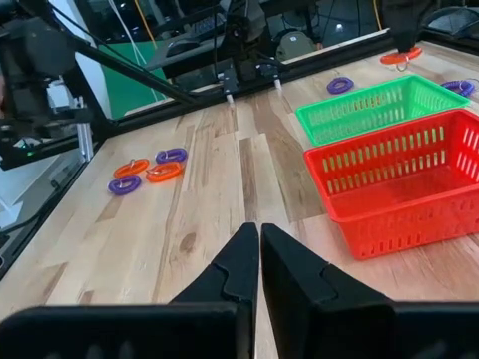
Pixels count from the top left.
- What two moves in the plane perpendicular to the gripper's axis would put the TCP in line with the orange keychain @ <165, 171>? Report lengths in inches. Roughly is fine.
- 4 inches left, then 4 inches down
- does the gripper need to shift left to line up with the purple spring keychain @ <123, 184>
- Yes
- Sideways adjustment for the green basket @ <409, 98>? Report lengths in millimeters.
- 211 millimeters right
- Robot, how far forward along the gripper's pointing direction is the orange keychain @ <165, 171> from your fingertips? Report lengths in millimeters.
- 391 millimeters
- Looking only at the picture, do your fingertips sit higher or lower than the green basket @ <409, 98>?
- Lower
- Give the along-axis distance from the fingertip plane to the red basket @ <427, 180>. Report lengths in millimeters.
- 203 millimeters
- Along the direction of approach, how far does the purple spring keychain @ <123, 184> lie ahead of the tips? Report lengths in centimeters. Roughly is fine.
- 39 centimeters
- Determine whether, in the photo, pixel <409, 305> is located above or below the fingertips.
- Below
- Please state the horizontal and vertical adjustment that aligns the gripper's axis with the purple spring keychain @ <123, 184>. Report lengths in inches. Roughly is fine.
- 7 inches left, then 5 inches down
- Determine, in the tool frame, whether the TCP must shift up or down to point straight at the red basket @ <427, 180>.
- Down
